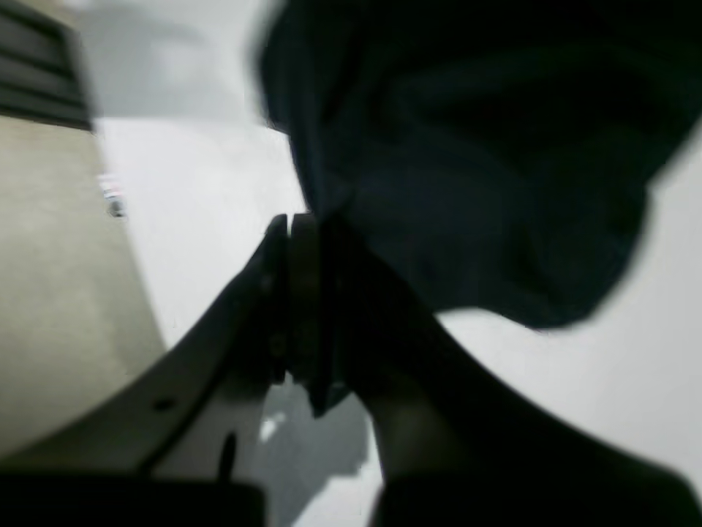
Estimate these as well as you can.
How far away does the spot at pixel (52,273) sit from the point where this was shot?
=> Around 1058 mm
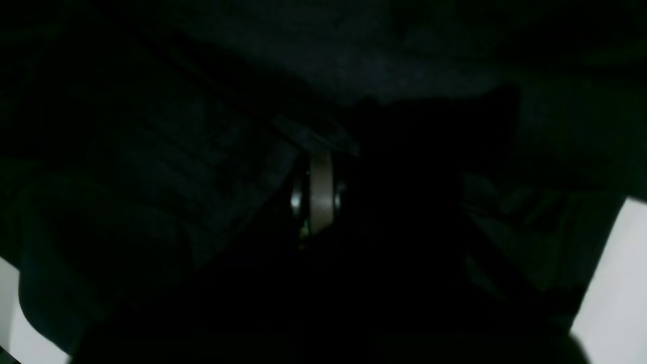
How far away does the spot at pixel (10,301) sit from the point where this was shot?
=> Around 170 mm
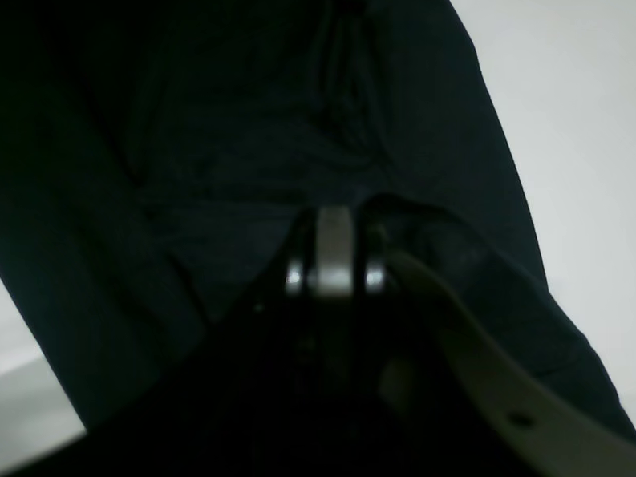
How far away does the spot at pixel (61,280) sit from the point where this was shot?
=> Around 227 mm
